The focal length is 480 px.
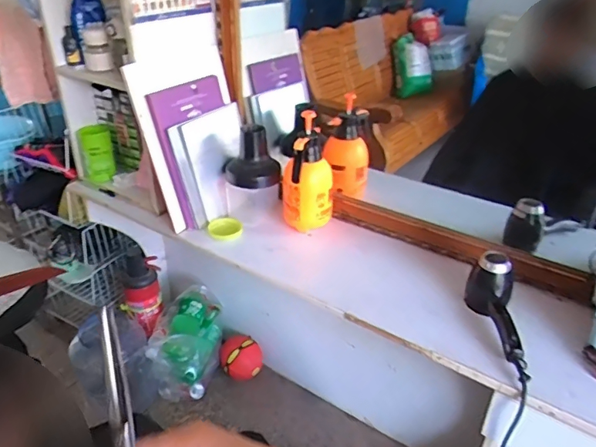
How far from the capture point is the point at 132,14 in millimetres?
1099

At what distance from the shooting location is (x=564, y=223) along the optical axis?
121.4 centimetres

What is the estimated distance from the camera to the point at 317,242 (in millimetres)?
1215

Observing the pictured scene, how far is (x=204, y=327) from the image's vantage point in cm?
173.0

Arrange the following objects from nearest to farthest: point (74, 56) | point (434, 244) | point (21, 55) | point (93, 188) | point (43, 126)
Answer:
1. point (434, 244)
2. point (74, 56)
3. point (93, 188)
4. point (21, 55)
5. point (43, 126)

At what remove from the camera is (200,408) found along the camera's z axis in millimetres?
1660

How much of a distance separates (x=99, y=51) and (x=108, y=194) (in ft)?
1.351

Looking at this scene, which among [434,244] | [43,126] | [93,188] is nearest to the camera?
[434,244]

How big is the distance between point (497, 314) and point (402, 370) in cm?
55.3

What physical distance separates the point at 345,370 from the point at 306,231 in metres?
0.557

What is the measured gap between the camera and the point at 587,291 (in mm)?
1015

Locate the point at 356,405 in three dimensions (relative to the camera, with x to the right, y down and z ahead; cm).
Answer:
(19.3, 60.2, 158.3)

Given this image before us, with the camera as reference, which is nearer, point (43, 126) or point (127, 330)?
point (127, 330)

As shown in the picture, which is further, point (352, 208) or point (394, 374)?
point (394, 374)

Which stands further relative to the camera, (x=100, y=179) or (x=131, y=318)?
(x=131, y=318)

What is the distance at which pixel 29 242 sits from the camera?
190.1cm

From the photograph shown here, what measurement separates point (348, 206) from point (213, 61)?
552mm

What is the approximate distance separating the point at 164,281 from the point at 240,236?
84.8 centimetres

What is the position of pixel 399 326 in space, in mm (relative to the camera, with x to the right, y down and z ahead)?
(213, 216, 1010)

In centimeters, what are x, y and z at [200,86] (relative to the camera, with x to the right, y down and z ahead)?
(-26.0, -36.6, 126.6)

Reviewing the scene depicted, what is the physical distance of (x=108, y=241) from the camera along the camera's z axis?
1727 mm

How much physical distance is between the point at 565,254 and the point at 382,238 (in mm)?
430

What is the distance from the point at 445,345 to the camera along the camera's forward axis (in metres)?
0.934
